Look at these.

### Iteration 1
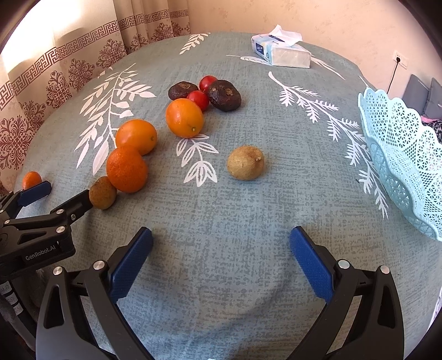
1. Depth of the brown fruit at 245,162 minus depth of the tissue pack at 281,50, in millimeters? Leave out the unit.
-116

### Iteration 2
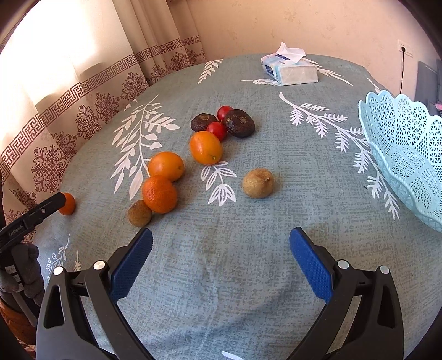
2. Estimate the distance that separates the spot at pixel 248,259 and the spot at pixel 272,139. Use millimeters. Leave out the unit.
146
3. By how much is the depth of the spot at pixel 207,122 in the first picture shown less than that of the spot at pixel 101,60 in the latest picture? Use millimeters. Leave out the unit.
221
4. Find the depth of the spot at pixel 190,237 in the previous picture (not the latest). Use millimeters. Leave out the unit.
111
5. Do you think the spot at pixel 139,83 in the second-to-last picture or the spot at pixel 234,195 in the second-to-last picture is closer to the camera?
spot at pixel 234,195 in the second-to-last picture
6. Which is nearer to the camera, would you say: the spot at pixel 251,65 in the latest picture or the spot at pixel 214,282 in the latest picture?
spot at pixel 214,282 in the latest picture
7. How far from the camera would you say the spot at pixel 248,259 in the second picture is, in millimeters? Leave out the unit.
120
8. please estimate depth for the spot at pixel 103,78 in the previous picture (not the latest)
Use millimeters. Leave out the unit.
310
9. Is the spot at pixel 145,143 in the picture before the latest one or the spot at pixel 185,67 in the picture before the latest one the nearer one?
spot at pixel 145,143 in the picture before the latest one
